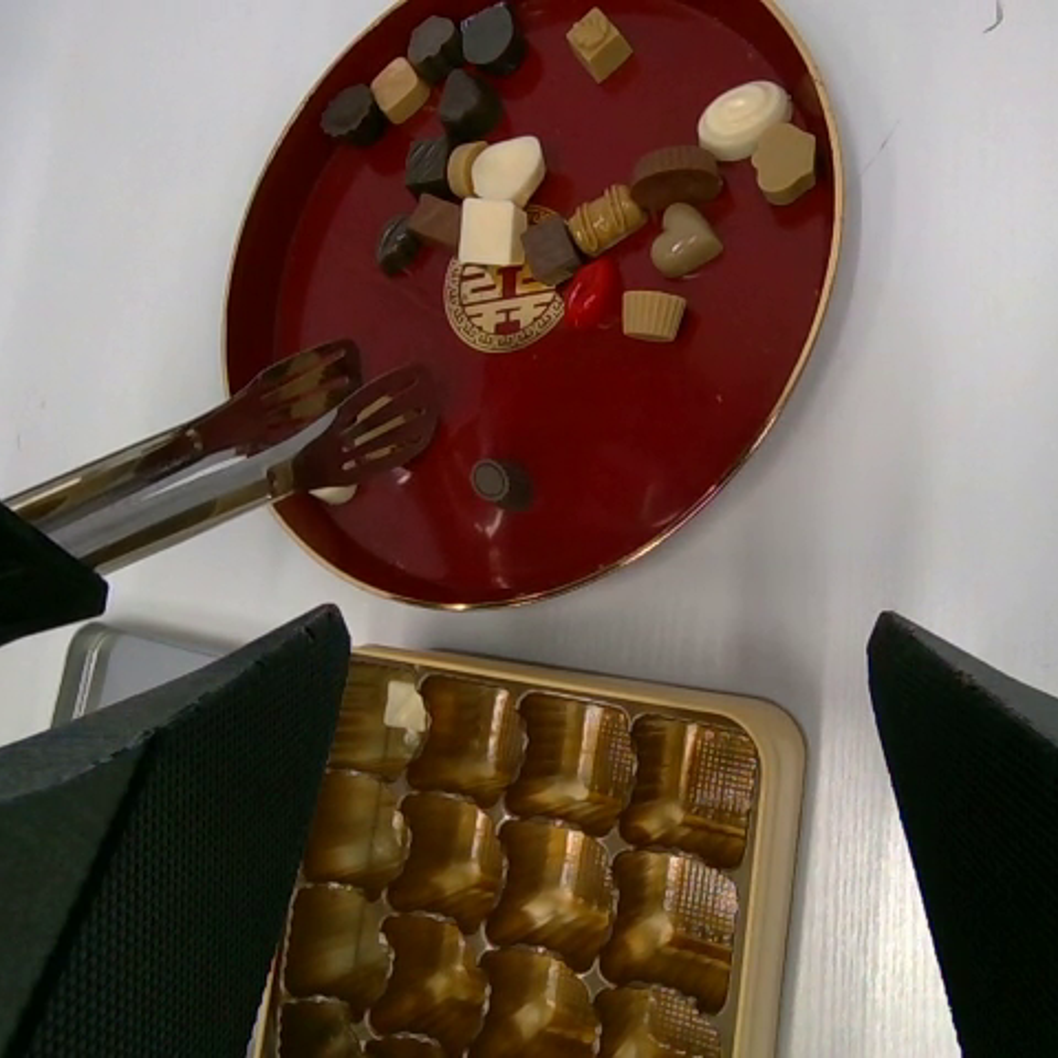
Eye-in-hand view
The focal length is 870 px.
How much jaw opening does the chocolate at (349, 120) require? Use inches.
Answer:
I'd say 1.1 inches.
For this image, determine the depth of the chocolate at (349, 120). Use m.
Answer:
Approximately 0.419 meters.
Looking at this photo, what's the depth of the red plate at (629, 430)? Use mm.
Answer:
I'd estimate 353 millimeters.
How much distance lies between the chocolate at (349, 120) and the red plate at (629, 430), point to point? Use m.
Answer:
Around 0.221 meters.
